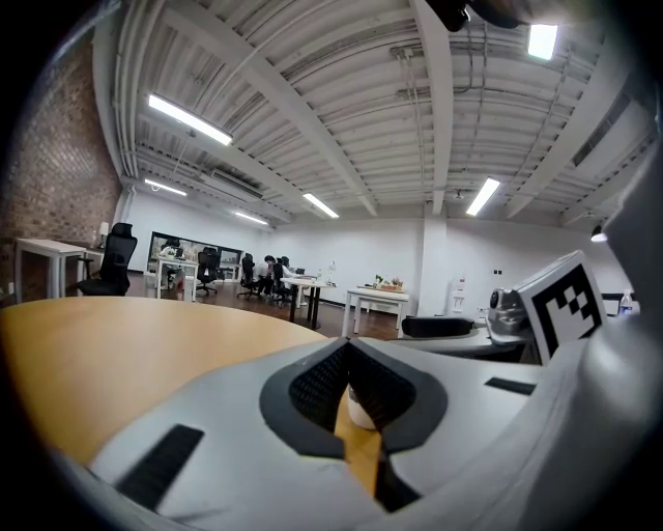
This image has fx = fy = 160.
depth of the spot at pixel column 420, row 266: 3.4m
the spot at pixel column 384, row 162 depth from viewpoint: 2.3m
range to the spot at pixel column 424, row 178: 2.4m
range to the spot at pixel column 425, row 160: 2.0m
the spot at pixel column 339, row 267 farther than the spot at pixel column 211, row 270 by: 1.3m
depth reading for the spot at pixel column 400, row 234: 3.6m
